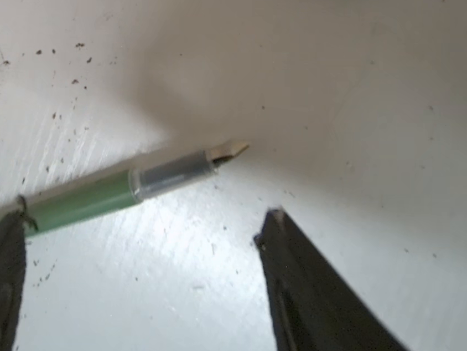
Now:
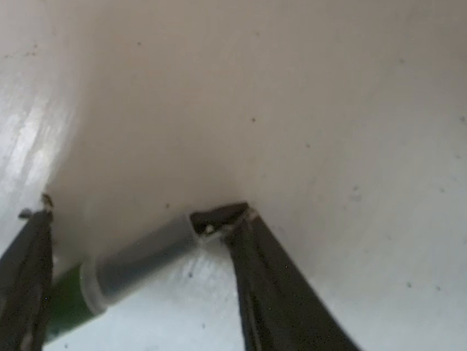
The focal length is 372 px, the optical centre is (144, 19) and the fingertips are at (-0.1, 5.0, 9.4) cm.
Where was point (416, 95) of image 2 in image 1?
[387, 89]
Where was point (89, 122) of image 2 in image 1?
[149, 108]
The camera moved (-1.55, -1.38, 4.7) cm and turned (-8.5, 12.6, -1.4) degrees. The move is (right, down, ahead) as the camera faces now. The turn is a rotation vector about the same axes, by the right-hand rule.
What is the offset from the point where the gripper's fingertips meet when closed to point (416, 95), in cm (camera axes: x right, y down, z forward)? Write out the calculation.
Match in image 1: (387, 89)
Lens distortion: small
With the camera's turn undone = (387, 89) rotated by (8.5, -12.6, 1.4) degrees = (280, 33)
Disparity in x = 280 - 416 = -136 px
Pixels from centre = 280 - 144 = 136 px
Depth = (focal length × move right - pixels from centre × move ahead) / disparity = (372 × (-1.55) - 136 × 4.7) / (-136) = (-576.6 - 639.2) / (-136) = -1215.8 / (-136) = 8.9 cm
Right of the camera = (x - centre x) × depth / focal length = (416 - 144) × 8.9 / 372 = 6.5 cm
Down from the camera = (y - centre y) × depth / focal length = (95 - 19) × 8.9 / 372 = 1.8 cm
From the fingertips = (right, down, depth) - fingertips = (6.5, 1.8, 8.9) - (-0.1, 5.0, 9.4) = (6.6, -3.2, -0.5) cm
Between the fingers? no
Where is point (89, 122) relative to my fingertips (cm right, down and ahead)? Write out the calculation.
Match in image 1: (149, 108)
Lens distortion: small
With the camera's turn undone = (149, 108) rotated by (8.5, -12.6, 1.4) degrees = (65, 51)
Disparity in y = 51 - 122 = -71 px
Pixels from centre = 51 - 19 = 32 px
Depth = (focal length × move down - pixels from centre × move ahead) / disparity = (372 × (-1.38) - 32 × 4.7) / (-71) = (-513.36 - 150.4) / (-71) = -663.76 / (-71) = 9.3 cm
Right of the camera ≈ -1.4 cm
Down from the camera ≈ 2.4 cm
From the fingertips = (right, down, depth) - fingertips = (-1.4, 2.4, 9.3) - (-0.1, 5.0, 9.4) = (-1.3, -2.6, -0.1) cm
Between the fingers? no
